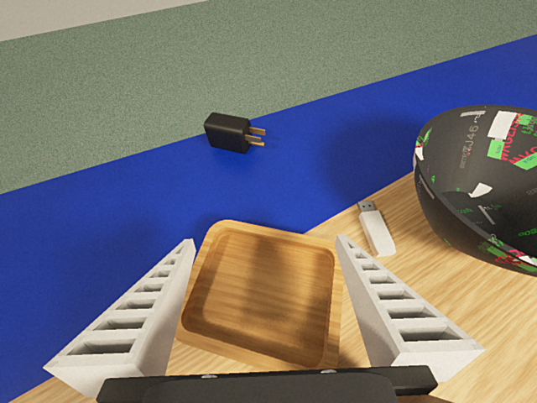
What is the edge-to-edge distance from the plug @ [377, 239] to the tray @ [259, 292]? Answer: about 30 mm
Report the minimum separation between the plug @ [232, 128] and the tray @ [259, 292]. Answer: about 92 mm
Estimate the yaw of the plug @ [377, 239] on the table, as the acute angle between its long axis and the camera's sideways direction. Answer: about 84°
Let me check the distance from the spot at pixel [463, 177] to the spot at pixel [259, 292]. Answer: about 204 mm
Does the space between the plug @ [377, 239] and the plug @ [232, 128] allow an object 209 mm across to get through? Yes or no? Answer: no
